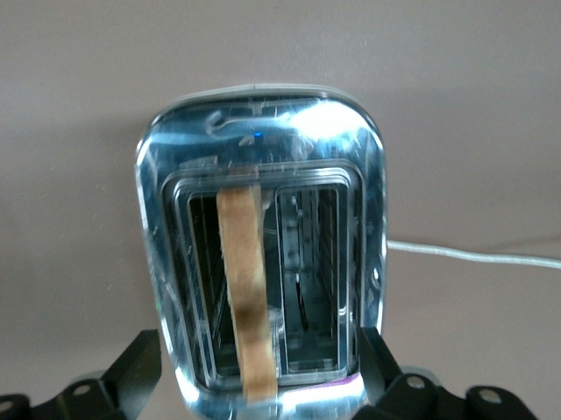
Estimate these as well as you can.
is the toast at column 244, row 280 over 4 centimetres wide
no

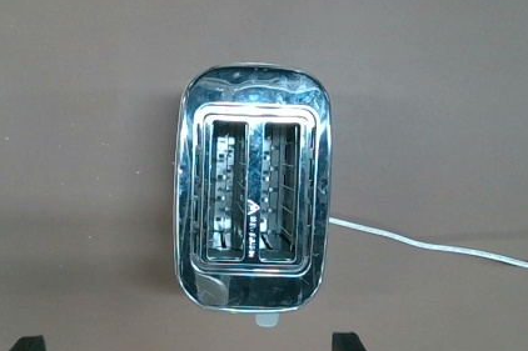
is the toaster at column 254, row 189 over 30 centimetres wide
no

